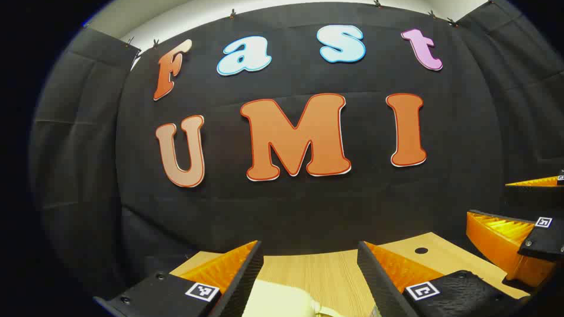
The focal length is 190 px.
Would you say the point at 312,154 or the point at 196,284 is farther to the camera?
the point at 312,154

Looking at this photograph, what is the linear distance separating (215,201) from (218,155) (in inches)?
6.95

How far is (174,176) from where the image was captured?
1.995ft

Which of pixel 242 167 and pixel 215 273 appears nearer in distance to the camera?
pixel 215 273

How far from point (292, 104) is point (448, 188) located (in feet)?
2.136

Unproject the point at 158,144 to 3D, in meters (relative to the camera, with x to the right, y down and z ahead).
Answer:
(-0.488, -0.063, 0.625)

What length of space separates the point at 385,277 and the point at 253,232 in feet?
1.898

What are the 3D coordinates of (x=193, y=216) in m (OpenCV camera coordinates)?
(-0.340, 0.239, 0.626)

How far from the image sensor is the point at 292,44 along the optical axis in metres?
0.511

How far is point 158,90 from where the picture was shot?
1.956 ft

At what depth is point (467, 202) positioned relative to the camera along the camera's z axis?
17.33 inches

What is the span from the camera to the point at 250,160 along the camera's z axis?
562 millimetres

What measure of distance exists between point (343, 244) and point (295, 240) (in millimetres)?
165

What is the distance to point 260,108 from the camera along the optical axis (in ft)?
1.755

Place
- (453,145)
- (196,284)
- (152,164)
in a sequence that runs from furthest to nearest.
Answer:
1. (152,164)
2. (453,145)
3. (196,284)

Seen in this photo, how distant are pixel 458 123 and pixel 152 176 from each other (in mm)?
1201

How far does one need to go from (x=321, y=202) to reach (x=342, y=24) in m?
0.694

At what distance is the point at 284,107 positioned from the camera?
0.525 m

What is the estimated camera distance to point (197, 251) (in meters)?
0.642

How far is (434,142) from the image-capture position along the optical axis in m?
0.467

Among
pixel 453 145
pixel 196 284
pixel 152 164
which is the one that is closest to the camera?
pixel 196 284

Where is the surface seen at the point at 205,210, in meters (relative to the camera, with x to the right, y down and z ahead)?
(-0.277, 0.204, 0.613)
